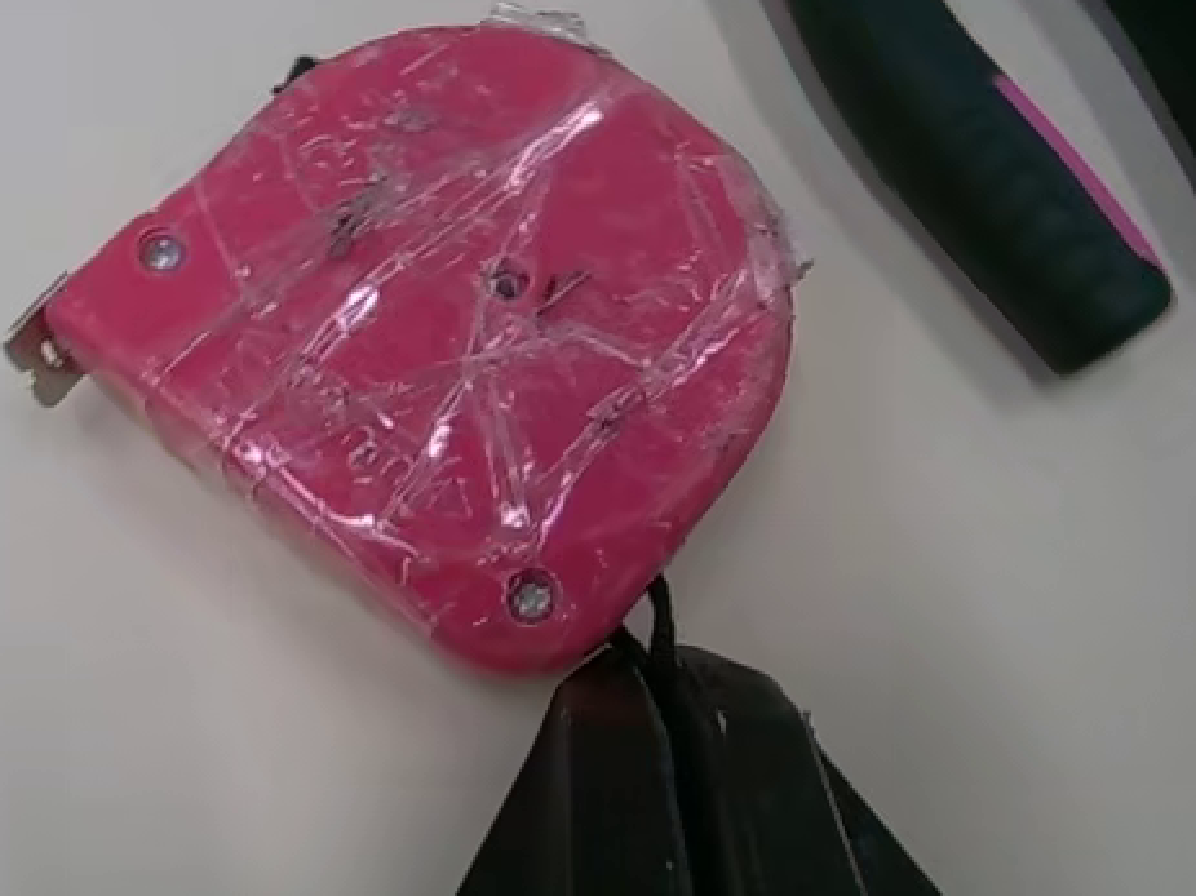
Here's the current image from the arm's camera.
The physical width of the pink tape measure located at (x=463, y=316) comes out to 0.06m.
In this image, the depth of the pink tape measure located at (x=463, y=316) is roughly 0.09m.
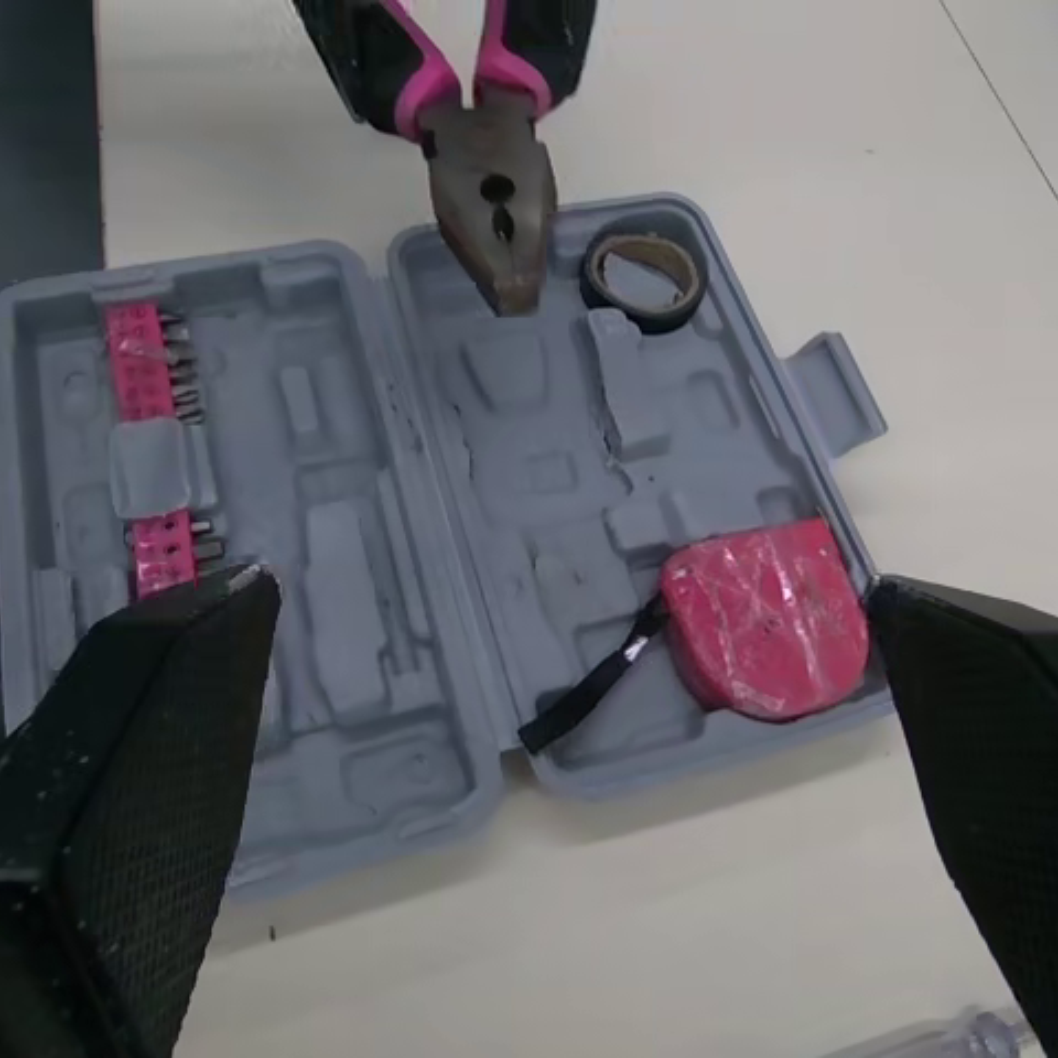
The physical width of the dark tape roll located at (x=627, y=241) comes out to 0.04m.
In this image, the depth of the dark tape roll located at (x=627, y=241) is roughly 0.31m.
